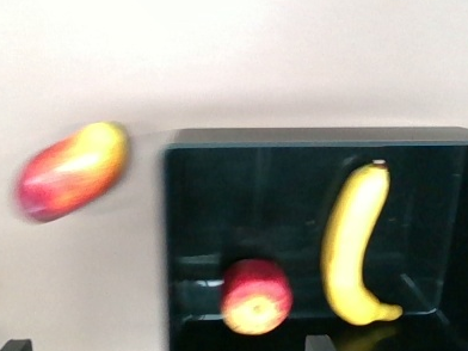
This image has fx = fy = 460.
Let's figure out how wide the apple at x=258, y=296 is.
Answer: 7.1 centimeters
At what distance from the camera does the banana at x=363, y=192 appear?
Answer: 45.6 centimeters
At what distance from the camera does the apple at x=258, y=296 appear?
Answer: 45.6 centimeters
